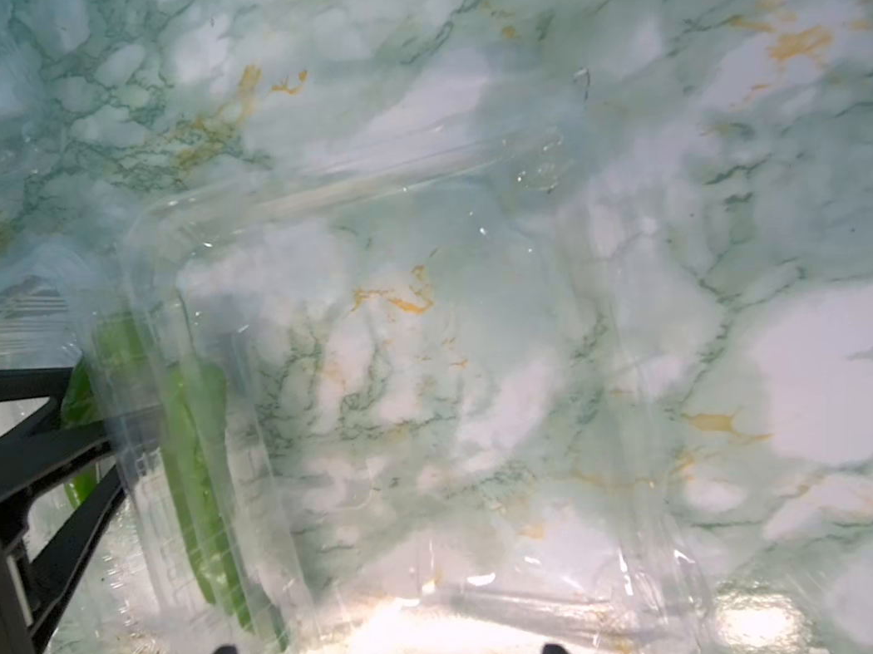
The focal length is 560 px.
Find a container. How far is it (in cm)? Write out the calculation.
Location: (395, 493)
Endpoints: (147, 563), (648, 429)
Size in the image = √((648 − 147)² + (563 − 429)²) = 519 px
Actual size ≈ 19.3 cm
Depth = focal length × actual size / size in the image = 560 × 19.3 / 519 = 20.8 cm
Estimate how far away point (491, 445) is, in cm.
17.8
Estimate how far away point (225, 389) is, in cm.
20.7
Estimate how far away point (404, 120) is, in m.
0.175
